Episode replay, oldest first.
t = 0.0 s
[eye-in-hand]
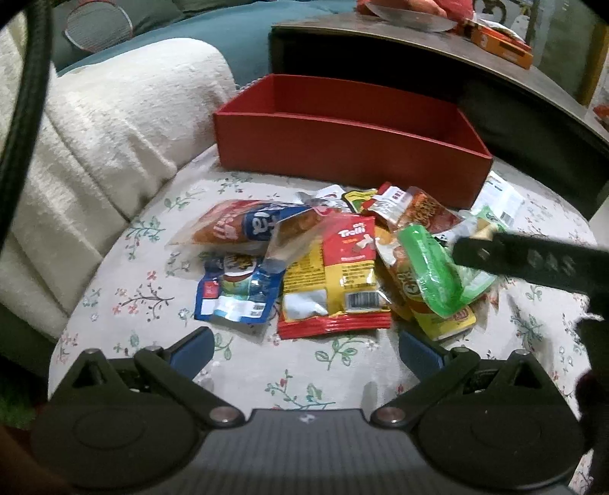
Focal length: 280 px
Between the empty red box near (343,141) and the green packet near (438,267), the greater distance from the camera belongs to the empty red box.
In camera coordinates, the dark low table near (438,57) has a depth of 10.8 inches.
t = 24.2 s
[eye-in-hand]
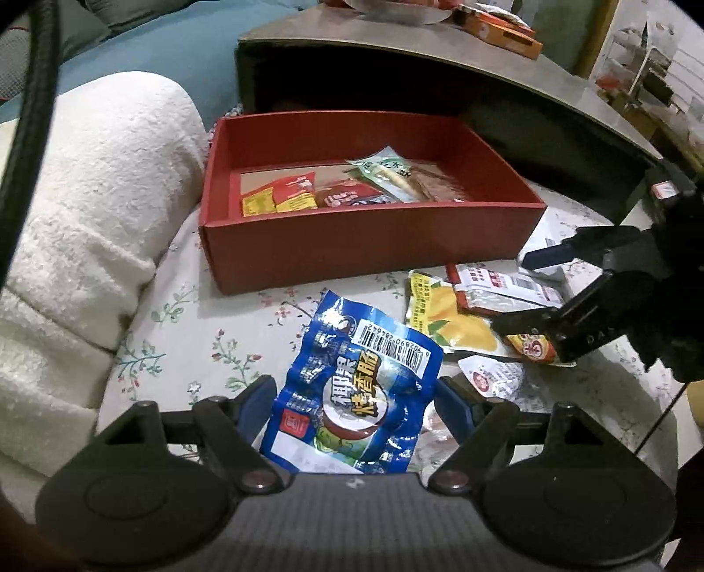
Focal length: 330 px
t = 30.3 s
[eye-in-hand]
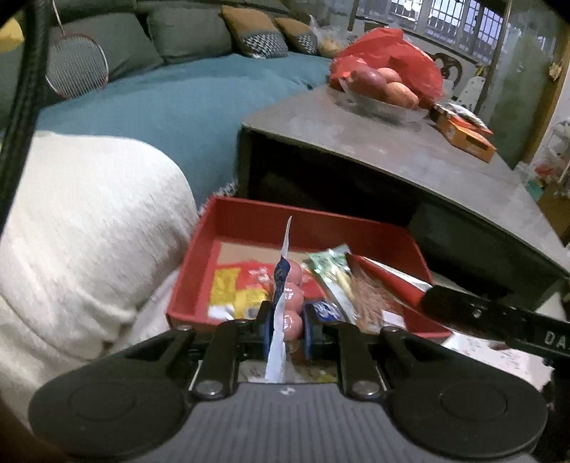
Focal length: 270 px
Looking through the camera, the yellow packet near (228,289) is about 11.5 inches away.
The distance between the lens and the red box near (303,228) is 14.5 inches.
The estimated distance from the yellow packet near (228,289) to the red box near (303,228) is 5.4 inches.
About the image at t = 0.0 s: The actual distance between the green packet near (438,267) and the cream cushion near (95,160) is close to 10.6 inches.
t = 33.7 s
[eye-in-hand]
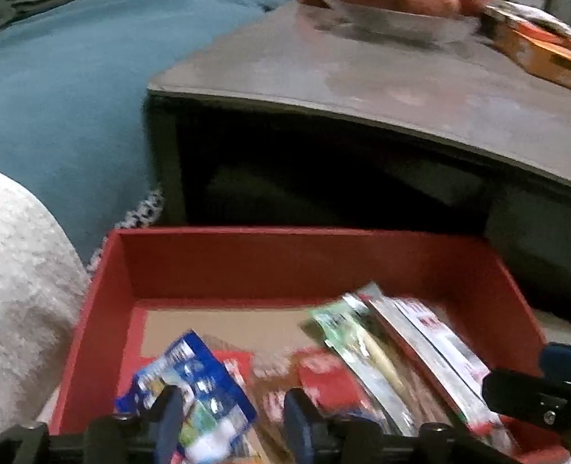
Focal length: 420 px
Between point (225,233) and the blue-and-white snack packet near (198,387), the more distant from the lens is point (225,233).
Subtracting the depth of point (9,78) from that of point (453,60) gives 5.3 inches.
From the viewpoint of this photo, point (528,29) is 19.8 inches away.
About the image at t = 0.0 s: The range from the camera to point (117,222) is 8.9 inches.
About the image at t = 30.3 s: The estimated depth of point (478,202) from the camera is 12.5 inches.
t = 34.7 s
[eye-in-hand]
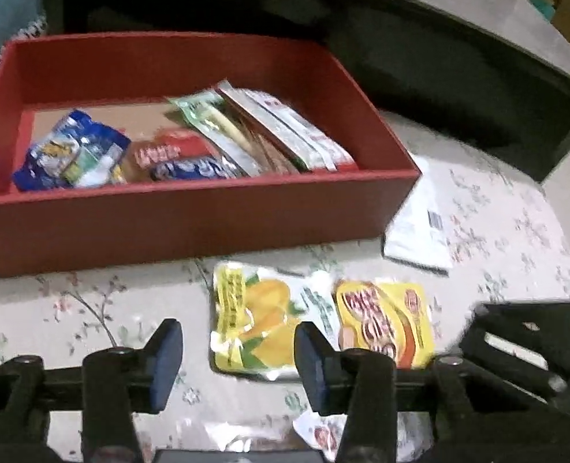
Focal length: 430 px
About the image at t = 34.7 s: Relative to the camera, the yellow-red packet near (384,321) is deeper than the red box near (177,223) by 1.4 inches.
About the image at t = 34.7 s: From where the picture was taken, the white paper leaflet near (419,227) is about 13.6 inches away.
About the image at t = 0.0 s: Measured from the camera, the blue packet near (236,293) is 7.9 inches away.
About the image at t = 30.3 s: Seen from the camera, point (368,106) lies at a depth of 19.5 inches.
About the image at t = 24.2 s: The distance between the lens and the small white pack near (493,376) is 8.2 inches.
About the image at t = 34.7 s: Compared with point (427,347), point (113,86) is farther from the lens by 2.5 inches.
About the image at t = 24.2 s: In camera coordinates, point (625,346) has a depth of 10.6 inches.
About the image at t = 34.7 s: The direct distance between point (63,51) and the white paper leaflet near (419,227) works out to 13.0 inches.
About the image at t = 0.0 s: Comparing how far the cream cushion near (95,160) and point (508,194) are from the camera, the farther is point (508,194).
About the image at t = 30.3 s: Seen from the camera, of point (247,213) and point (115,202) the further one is point (247,213).
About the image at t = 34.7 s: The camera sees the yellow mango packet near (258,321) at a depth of 9.8 inches.
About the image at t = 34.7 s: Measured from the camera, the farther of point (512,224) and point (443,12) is point (512,224).
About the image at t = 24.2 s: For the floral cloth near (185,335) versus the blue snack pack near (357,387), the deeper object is the floral cloth.
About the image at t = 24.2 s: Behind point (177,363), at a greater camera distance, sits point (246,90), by 4.8 inches.
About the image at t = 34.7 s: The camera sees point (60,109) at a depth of 13.0 inches.
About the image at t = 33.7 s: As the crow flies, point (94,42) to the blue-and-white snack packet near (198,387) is 14.8 inches.
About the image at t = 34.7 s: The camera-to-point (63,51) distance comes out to 11.7 inches.
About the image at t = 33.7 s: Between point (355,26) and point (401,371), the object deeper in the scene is point (355,26).
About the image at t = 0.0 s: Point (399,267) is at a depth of 7.7 inches.
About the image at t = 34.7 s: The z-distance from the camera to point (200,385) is 9.0 inches.
